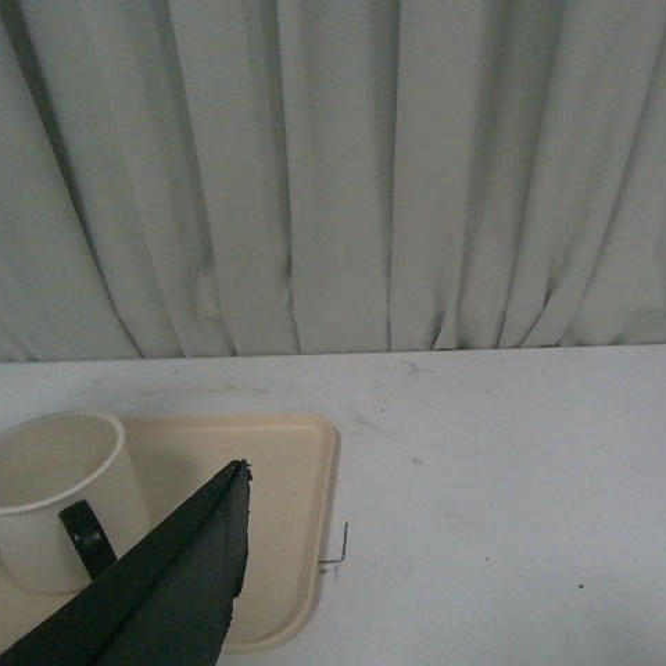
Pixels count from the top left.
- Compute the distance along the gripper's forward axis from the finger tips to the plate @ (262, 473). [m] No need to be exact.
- Around 0.27 metres
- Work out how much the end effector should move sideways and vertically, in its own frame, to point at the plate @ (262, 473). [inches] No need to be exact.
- Left: 5 inches, down: 10 inches
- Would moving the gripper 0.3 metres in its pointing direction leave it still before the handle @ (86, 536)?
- Nope
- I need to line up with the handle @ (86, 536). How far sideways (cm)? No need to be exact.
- Left: 19 centimetres
